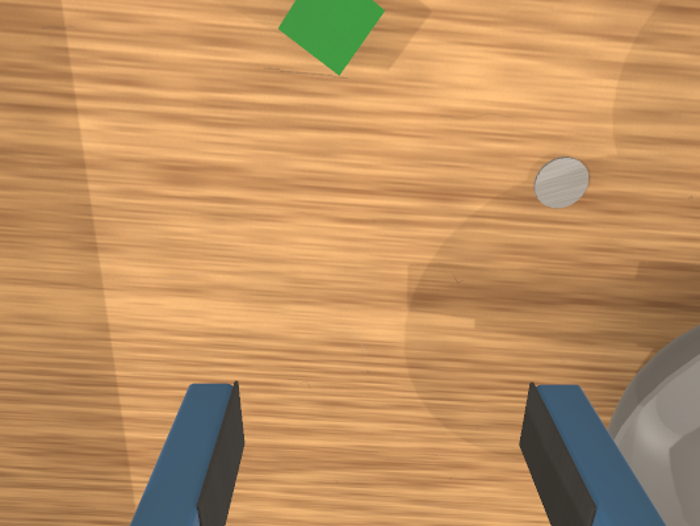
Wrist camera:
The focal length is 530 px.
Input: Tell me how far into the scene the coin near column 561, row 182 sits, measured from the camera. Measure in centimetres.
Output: ~22.5 centimetres.
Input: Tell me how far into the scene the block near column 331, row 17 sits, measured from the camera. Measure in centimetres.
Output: ~17.1 centimetres.
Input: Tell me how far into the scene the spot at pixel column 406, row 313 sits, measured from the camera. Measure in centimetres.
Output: ~25.7 centimetres.
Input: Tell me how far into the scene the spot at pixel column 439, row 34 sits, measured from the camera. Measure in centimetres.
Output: ~19.8 centimetres.
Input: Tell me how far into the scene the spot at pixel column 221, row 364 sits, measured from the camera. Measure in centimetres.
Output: ~27.0 centimetres.
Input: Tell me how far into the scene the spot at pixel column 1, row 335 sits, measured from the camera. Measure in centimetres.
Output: ~25.8 centimetres.
